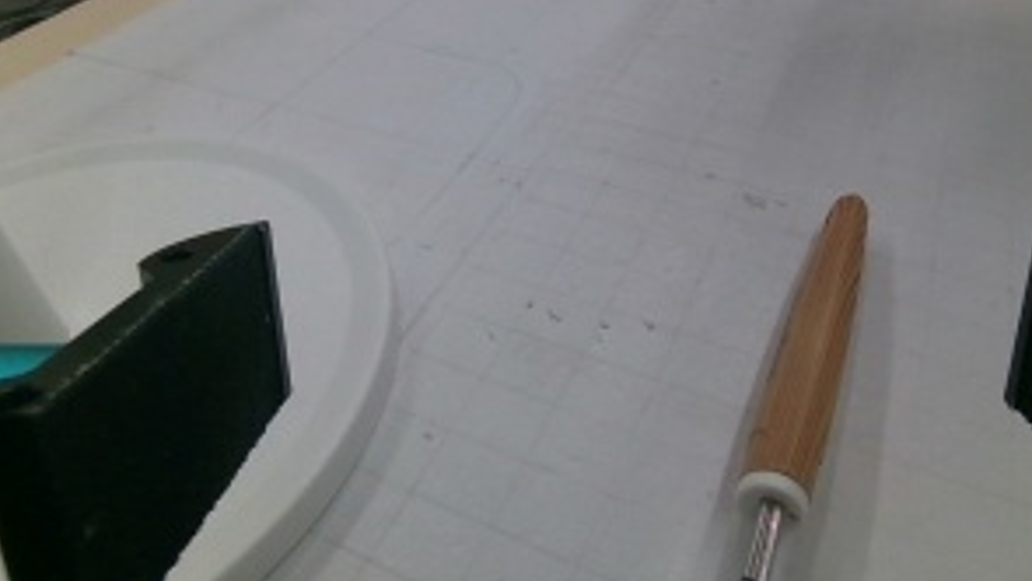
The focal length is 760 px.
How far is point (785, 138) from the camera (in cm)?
31.3
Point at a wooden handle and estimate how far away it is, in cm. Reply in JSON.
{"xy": [795, 421], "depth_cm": 18.3}
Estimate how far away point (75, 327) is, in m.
0.223
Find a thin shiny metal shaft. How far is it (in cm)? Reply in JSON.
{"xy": [767, 519], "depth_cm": 17.0}
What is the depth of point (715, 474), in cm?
19.8
